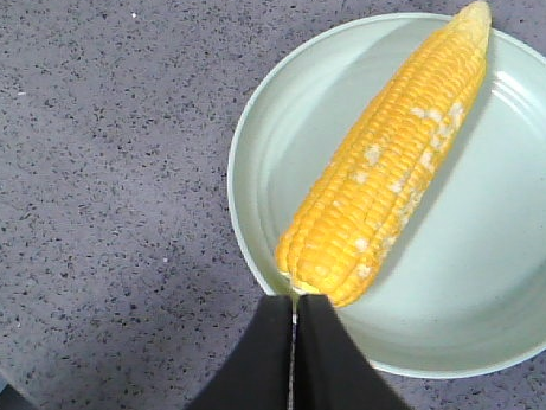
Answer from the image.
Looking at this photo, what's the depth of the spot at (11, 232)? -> 30 cm, roughly.
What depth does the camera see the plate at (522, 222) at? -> 30 cm or so.
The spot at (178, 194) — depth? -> It's roughly 30 cm from the lens.
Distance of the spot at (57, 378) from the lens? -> I'd estimate 28 cm.
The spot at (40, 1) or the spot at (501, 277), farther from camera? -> That's the spot at (40, 1).
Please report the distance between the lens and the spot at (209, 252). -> 29 cm from the camera.
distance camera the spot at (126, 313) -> Close to 29 cm.
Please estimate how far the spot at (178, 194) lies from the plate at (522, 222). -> They're about 18 cm apart.
